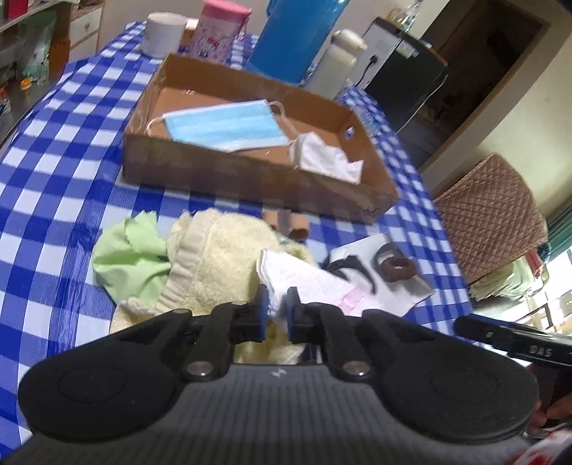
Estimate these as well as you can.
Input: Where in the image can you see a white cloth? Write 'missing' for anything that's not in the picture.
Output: (329, 157)
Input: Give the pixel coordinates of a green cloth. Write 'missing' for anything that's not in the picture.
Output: (132, 254)
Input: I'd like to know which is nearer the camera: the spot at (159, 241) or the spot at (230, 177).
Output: spot at (159, 241)
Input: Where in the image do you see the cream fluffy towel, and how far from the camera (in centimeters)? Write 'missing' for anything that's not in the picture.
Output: (221, 257), 19 cm
